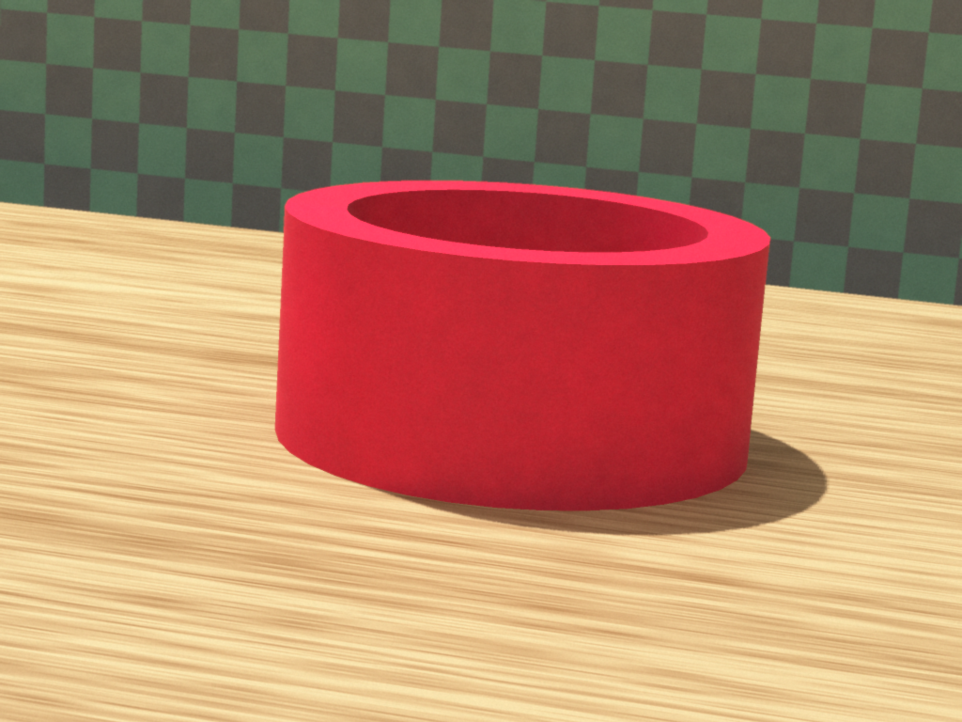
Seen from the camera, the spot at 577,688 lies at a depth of 30.2 cm.
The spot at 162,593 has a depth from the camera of 33.0 cm.
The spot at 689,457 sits 39.9 cm from the camera.
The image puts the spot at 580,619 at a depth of 33.1 cm.
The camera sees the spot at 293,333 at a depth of 41.0 cm.
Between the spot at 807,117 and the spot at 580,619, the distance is 43.5 cm.
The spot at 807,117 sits 73.4 cm from the camera.
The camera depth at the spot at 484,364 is 38.2 cm.
